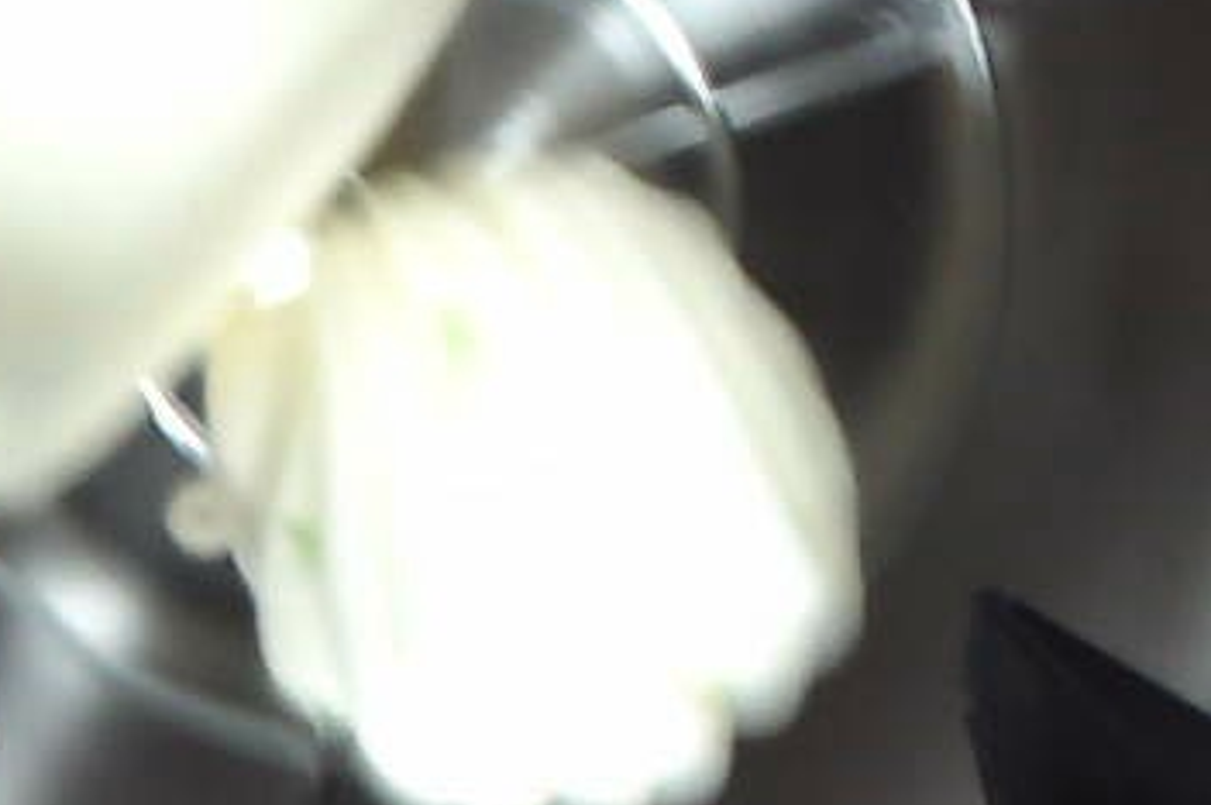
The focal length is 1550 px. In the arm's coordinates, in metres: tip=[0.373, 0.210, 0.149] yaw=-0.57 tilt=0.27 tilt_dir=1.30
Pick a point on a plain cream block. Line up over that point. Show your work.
Plain cream block: at (73, 60)
Where the gripper would land: (504, 556)
Offset right in the picture ≈ -0.038 m
Offset up in the picture ≈ 0.047 m
Picture right, in the arm's axes = (cos(yaw), sin(yaw)) = (cos(-0.57), sin(-0.57)) = (0.842, -0.540)
Picture up, in the arm's axes = (-sin(yaw), cos(yaw)) = (0.540, 0.842)
Move = offset right * picture right + offset up * picture up = -0.038 * (0.842, -0.540) + 0.047 * (0.540, 0.842) = (-0.007, 0.060) m
New position = tip + move = (0.373, 0.210) + (-0.007, 0.060) = (0.366, 0.270) m
Length of the move = sqrt((-0.007)^2 + 0.060^2) = 0.060 m
Lined up already (within 0.02 m)? 0.060 >= 0.02, so no
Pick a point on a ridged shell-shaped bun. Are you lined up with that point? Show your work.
Ridged shell-shaped bun: at (534, 493)
Where the gripper would land: (504, 556)
Offset right in the picture ≈ 0.003 m
Offset up in the picture ≈ 0.007 m
Picture right, in the arm's axes = (cos(yaw), sin(yaw)) = (cos(-0.57), sin(-0.57)) = (0.842, -0.540)
Picture up, in the arm's axes = (-sin(yaw), cos(yaw)) = (0.540, 0.842)
Move = offset right * picture right + offset up * picture up = 0.003 * (0.842, -0.540) + 0.007 * (0.540, 0.842) = (0.006, 0.004) m
New position = tip + move = (0.373, 0.210) + (0.006, 0.004) = (0.379, 0.214) m
Length of the move = sqrt(0.006^2 + 0.004^2) = 0.007 m
Lined up (within 0.02 m)? 0.007 < 0.02, so yes
